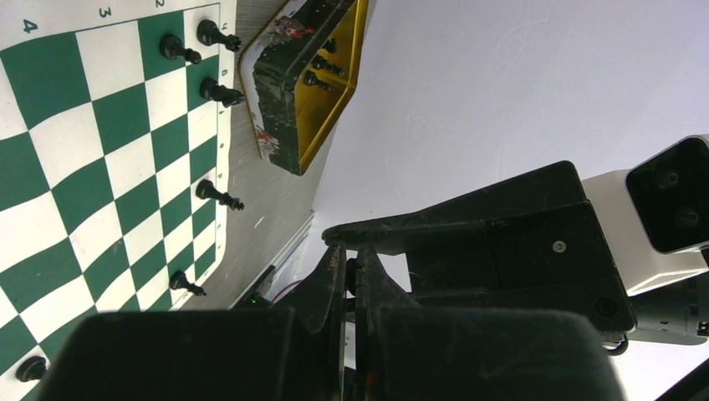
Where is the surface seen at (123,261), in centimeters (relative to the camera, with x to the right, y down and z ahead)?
(-17.9, 4.6, 27.7)

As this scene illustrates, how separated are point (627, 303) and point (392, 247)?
0.100m

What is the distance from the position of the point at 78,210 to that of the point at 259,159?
24.2cm

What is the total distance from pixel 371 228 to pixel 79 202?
7.17 inches

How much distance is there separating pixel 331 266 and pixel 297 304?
0.029 m

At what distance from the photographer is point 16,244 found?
0.188 m

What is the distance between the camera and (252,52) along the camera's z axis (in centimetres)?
31.1

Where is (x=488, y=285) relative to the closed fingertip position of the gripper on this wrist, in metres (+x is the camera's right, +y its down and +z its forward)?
(0.070, 0.024, 0.033)

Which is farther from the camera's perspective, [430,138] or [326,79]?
[430,138]

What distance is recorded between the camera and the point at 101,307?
0.902 ft

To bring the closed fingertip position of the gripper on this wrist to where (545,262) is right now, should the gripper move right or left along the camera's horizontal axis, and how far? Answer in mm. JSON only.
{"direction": "right", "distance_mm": 93}

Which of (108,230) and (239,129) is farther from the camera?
(239,129)

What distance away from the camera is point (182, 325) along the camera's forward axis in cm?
3.3

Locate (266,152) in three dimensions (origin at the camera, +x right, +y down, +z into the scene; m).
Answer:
(-0.104, -0.059, 0.426)

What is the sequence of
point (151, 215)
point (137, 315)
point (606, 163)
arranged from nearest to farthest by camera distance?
point (137, 315) < point (151, 215) < point (606, 163)

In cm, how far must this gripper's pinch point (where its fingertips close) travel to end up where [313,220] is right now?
75.2

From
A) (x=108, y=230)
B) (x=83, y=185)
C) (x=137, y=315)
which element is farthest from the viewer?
(x=108, y=230)

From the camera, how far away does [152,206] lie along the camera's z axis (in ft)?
0.932

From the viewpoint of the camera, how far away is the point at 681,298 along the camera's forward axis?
19.4 cm

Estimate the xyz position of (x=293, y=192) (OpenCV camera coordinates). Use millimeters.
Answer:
(-109, -18, 648)

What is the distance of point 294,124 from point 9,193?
22.0 cm

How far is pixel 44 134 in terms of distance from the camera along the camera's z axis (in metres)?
0.177

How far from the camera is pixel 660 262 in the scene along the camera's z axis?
0.158 m

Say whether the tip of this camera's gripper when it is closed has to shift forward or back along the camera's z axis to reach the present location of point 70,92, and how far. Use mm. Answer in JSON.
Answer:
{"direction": "forward", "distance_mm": 31}

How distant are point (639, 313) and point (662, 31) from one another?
56.9 cm

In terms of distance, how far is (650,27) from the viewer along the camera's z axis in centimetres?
55.1

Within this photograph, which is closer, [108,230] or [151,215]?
[108,230]
